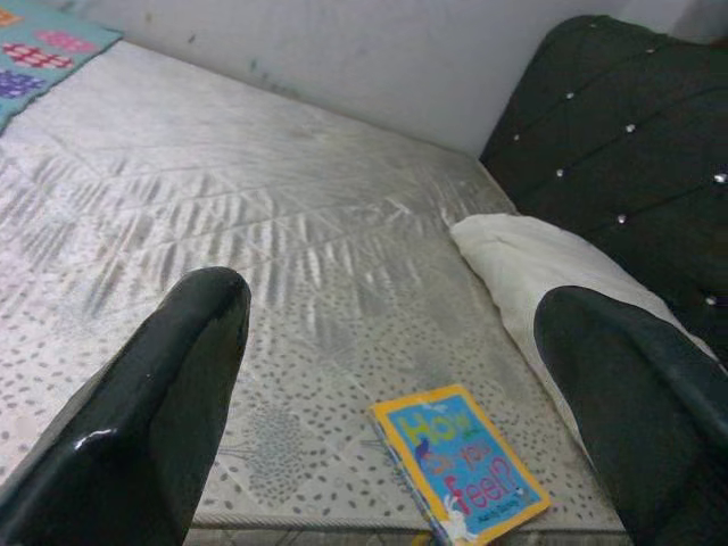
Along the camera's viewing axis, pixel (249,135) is 1.120m out.
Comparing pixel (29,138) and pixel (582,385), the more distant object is pixel (29,138).
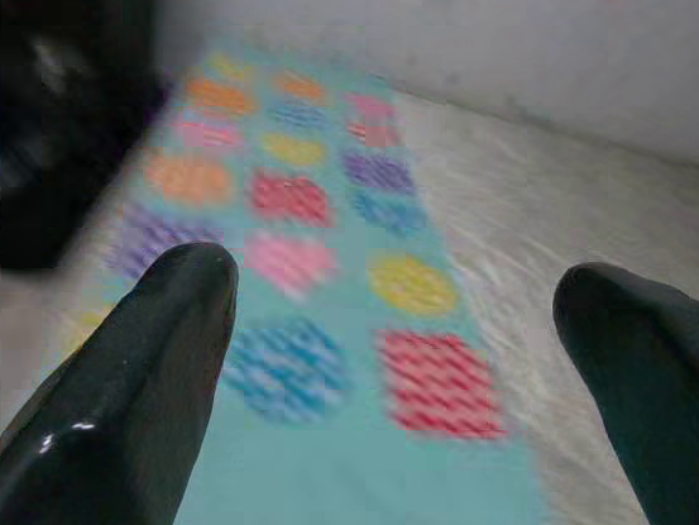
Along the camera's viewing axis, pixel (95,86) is 1.029m out.
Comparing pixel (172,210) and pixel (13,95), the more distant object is pixel (13,95).
